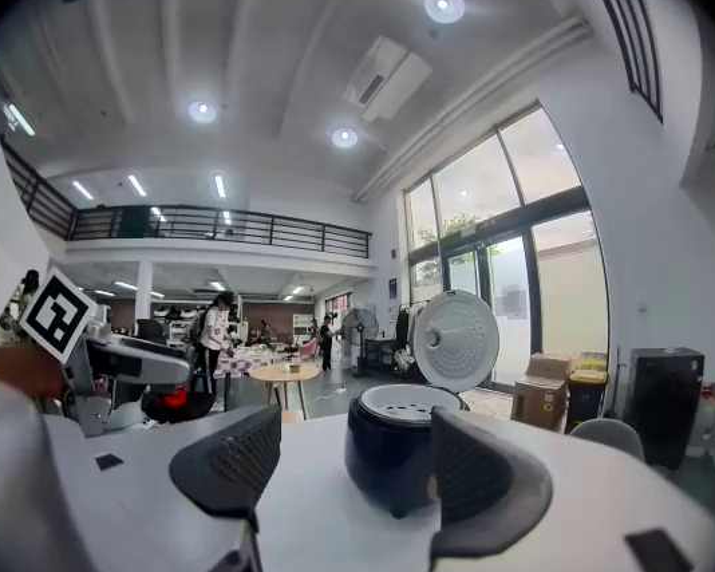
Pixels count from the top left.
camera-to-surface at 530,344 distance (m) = 2.68
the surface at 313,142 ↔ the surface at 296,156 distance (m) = 0.71
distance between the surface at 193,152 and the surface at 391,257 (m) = 6.81
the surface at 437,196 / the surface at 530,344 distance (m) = 3.97
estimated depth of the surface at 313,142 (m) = 5.50
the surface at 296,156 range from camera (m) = 5.81
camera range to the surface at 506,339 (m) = 3.09
